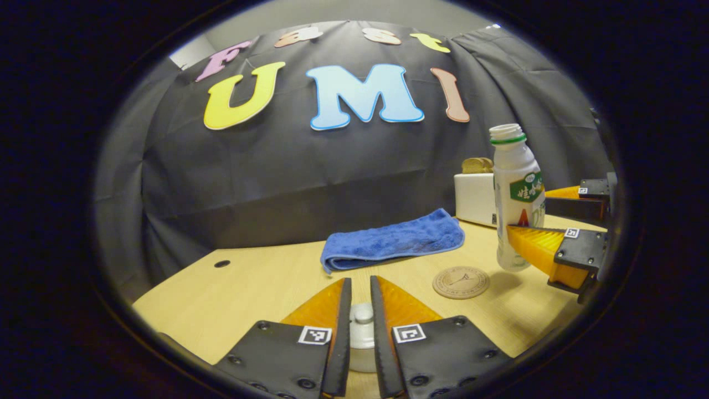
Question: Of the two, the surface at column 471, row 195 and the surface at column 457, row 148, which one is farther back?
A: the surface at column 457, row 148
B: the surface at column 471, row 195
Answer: A: the surface at column 457, row 148

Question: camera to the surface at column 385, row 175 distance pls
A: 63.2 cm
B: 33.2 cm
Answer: A: 63.2 cm

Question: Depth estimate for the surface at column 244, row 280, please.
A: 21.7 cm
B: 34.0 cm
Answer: B: 34.0 cm

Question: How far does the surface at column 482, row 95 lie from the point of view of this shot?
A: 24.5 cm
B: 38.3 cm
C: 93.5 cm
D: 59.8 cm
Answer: D: 59.8 cm

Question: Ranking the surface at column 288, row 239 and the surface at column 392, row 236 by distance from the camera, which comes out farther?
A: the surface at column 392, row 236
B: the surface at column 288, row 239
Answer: B: the surface at column 288, row 239

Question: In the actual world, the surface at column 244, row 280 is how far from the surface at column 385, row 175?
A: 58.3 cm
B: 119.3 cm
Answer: A: 58.3 cm

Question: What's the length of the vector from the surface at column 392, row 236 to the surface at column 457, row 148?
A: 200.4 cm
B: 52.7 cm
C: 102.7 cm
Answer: B: 52.7 cm

